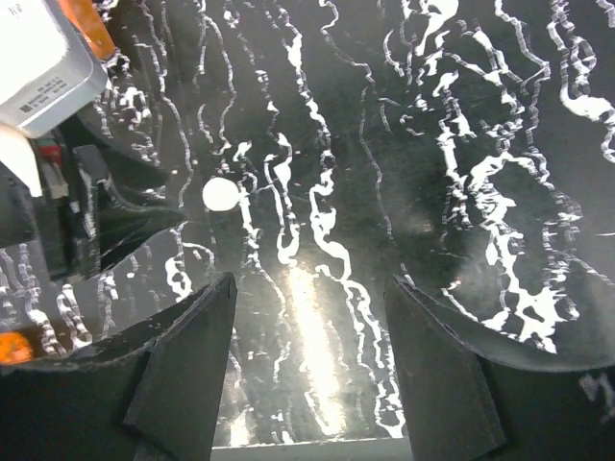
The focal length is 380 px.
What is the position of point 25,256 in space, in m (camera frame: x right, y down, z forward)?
(-0.359, 0.028, 0.467)

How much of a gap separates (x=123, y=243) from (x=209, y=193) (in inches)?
5.80

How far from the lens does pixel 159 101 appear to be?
15.48 inches

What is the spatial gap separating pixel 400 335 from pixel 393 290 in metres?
0.018

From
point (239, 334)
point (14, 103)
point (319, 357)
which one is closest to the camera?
point (14, 103)

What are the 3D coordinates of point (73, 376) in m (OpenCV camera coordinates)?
(-0.032, 0.019, 0.051)

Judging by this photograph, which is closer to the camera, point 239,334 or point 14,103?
point 14,103

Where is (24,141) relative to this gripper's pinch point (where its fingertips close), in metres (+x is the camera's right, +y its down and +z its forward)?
(-0.114, -0.057, 0.001)

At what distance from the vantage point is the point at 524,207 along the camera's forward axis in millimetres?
289

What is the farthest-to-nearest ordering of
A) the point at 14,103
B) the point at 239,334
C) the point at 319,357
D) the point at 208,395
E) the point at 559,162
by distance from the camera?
the point at 239,334 > the point at 319,357 > the point at 559,162 > the point at 14,103 > the point at 208,395

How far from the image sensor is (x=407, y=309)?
0.113m

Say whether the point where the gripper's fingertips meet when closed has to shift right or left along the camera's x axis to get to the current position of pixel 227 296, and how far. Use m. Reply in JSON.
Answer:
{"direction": "left", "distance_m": 0.029}

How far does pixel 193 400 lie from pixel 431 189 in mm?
262

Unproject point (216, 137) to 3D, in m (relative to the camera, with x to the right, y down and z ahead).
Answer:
(-0.094, -0.096, 0.373)

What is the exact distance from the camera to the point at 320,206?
341mm

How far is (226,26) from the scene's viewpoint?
366mm

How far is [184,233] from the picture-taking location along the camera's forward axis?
389 millimetres

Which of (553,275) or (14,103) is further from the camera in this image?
(553,275)

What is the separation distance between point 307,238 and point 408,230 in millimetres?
91

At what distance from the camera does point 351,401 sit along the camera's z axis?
0.339 metres

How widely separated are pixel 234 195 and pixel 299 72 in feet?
0.425

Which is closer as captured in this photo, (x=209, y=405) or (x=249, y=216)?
(x=209, y=405)

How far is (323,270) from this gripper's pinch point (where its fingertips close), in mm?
194

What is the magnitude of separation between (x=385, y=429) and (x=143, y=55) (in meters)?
0.444

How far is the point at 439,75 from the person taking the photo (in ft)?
1.001

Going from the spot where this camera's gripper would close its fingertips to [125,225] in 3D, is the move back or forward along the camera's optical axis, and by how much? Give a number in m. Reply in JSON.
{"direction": "forward", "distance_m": 0.083}

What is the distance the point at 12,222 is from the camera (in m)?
0.182
